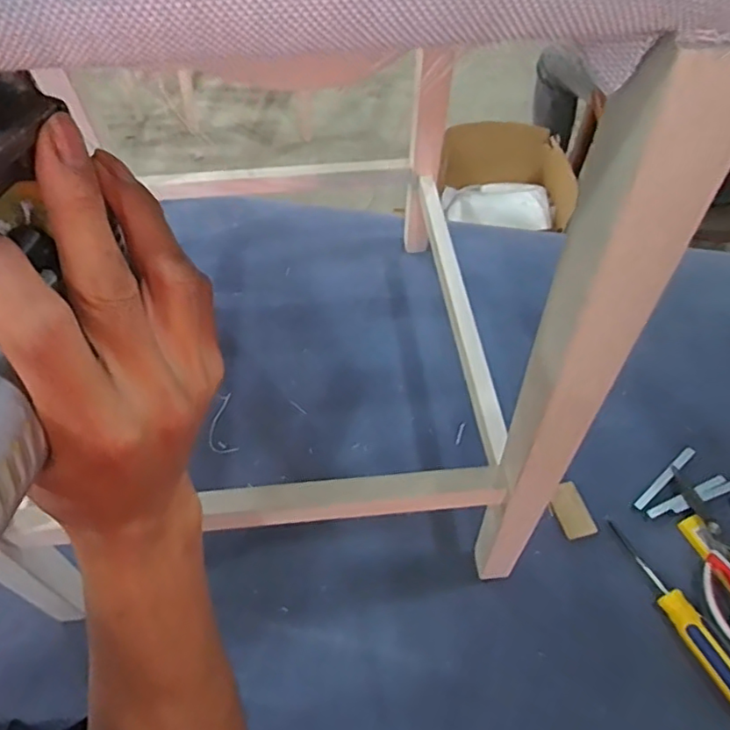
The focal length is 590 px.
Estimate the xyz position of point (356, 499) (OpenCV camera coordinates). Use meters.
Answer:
(-0.007, 0.106, 0.464)

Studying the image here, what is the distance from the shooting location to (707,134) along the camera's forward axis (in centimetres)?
21.4

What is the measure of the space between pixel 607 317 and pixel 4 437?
0.257 meters

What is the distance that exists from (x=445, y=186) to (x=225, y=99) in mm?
1352

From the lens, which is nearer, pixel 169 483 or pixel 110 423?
pixel 110 423

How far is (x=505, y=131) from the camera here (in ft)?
5.304

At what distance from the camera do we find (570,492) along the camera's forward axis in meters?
0.650

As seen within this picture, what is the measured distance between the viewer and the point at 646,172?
0.227 meters

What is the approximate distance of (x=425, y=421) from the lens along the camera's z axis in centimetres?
71.9

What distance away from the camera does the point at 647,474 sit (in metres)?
0.676

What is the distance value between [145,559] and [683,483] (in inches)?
24.11

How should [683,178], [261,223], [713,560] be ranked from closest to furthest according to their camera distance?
[683,178], [713,560], [261,223]

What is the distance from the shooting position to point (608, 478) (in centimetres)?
68.6

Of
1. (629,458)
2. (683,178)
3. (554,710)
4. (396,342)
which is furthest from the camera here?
(396,342)

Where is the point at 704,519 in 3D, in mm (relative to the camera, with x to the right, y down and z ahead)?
(367, 167, 638)

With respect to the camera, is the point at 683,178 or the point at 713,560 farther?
the point at 713,560

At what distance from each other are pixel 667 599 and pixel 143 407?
0.578 m

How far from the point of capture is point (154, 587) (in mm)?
261

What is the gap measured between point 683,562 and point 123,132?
247.0cm

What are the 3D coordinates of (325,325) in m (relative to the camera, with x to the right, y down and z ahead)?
(-0.054, -0.055, 0.810)

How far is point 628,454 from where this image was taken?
70.3 cm

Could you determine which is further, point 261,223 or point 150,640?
point 261,223

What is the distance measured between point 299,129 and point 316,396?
1999 mm
